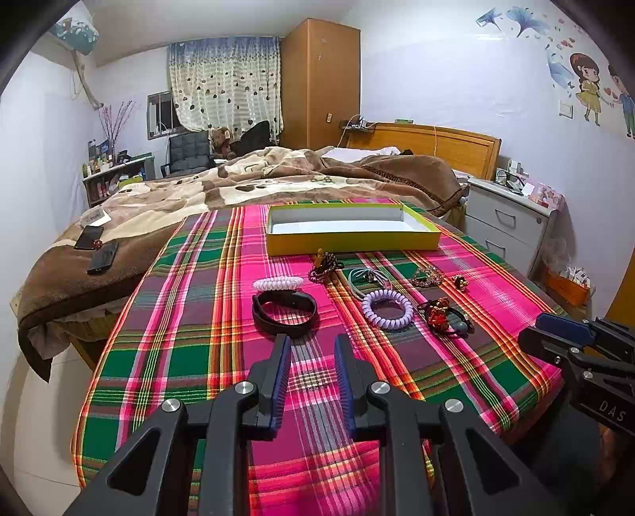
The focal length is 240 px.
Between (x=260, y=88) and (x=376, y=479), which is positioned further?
(x=260, y=88)

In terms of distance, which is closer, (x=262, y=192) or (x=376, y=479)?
(x=376, y=479)

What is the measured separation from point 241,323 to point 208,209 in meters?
0.636

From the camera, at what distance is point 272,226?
447mm

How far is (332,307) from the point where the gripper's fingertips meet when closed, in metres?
0.123

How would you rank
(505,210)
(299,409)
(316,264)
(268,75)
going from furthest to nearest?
(268,75)
(505,210)
(316,264)
(299,409)

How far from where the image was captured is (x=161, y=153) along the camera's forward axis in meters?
2.015

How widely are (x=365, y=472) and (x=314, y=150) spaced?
2.299m

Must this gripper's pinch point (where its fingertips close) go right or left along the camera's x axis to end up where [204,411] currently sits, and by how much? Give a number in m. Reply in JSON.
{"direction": "left", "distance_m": 0.037}

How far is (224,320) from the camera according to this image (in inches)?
9.05

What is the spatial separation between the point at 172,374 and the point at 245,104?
2909 mm

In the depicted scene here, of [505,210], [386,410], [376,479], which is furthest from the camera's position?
[505,210]

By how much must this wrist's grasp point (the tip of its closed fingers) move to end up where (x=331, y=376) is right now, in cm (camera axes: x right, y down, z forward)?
(1.3, 4.2, 4.9)

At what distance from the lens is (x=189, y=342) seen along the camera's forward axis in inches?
7.91

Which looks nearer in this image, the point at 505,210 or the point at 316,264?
the point at 316,264

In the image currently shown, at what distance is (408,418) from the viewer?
0.061m

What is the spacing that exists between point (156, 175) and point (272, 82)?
1.635 m

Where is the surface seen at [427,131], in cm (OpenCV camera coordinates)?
(77.1, -100.4, 132.2)

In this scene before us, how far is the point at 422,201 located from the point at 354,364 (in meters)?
0.953

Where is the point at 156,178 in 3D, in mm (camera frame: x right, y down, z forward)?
(-1628, -1024, 1981)

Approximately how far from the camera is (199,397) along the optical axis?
0.507 ft

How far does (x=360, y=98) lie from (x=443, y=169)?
5.268ft

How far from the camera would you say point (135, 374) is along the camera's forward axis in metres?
0.158

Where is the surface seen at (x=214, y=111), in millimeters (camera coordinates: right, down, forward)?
(-1092, -1812, 2039)

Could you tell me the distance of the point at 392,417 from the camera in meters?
0.063

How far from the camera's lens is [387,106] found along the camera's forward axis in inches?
64.02

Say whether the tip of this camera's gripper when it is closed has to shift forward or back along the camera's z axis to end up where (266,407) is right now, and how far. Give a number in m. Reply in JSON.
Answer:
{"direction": "back", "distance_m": 0.059}
